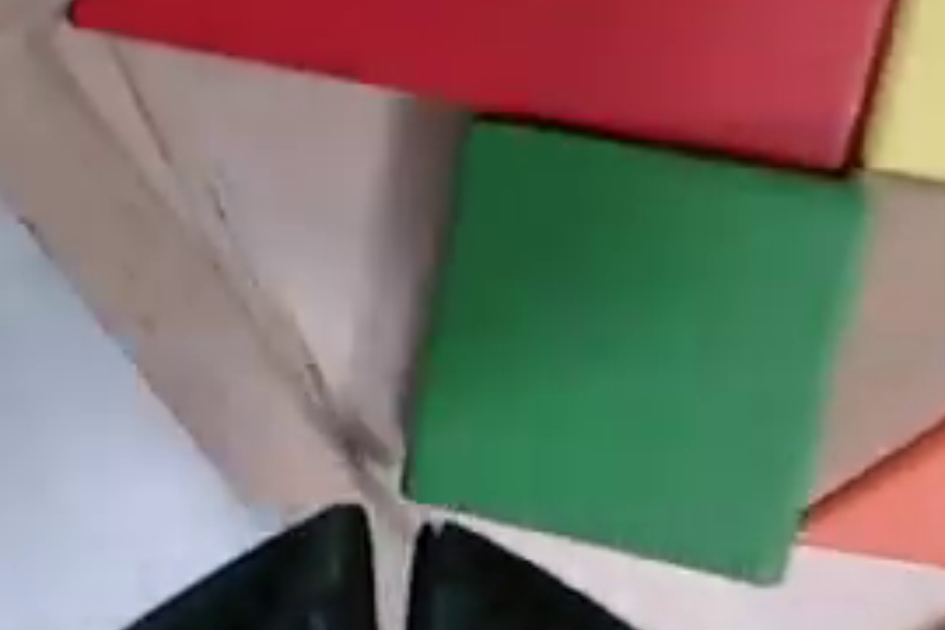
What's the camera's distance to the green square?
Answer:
The z-distance from the camera to the green square is 14 centimeters.
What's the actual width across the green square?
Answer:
The width across the green square works out to 4 centimeters.
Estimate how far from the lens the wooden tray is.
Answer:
The range from the camera to the wooden tray is 15 centimeters.
